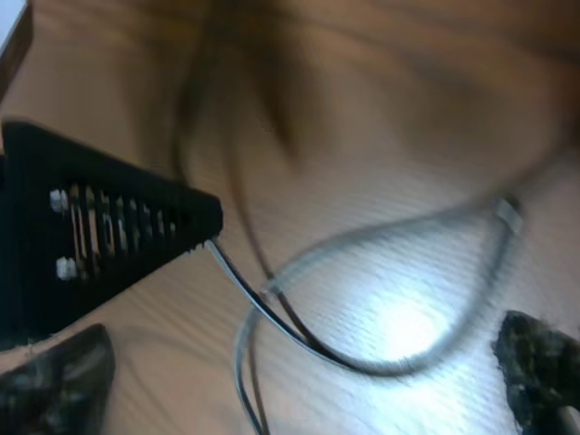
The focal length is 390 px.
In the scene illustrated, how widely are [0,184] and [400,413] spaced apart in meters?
0.197

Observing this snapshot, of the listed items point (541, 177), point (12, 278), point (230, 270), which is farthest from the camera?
point (230, 270)

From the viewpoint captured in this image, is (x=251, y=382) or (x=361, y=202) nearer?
(x=361, y=202)

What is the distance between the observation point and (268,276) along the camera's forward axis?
218 mm

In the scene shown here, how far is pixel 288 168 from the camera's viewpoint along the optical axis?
0.660 feet

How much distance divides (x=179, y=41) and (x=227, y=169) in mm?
81

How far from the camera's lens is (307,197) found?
198mm

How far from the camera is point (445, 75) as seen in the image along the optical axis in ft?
0.513

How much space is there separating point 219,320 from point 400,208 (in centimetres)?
13.4

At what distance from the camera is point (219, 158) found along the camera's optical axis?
0.736 feet

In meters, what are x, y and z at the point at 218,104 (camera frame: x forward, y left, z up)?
(0.219, 0.040, 0.063)

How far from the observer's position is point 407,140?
168 millimetres

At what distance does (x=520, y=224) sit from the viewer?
0.491 feet

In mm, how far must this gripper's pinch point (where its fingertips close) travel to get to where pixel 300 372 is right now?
131

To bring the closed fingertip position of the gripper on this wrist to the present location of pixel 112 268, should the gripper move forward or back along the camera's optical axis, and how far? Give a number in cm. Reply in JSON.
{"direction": "forward", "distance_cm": 3.9}

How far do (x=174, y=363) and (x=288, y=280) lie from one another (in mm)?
121

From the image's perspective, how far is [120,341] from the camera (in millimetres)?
304

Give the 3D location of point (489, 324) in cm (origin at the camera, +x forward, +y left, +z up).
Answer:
(16.1, -8.3, -4.4)

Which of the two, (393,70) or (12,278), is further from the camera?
(393,70)

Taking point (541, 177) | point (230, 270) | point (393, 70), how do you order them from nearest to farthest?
point (541, 177), point (393, 70), point (230, 270)

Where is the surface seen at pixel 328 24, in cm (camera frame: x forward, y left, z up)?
(17.9, -1.8, 8.9)

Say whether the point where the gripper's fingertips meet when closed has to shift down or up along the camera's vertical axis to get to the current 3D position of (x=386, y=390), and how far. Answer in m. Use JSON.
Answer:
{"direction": "down", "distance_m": 0.050}

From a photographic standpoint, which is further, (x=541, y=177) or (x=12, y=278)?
(x=541, y=177)

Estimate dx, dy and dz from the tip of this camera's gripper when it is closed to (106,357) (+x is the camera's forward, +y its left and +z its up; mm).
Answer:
(2, 46, 0)

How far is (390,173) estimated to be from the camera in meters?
0.174

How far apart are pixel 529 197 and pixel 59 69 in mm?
321

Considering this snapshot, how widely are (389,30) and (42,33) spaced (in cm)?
27.6
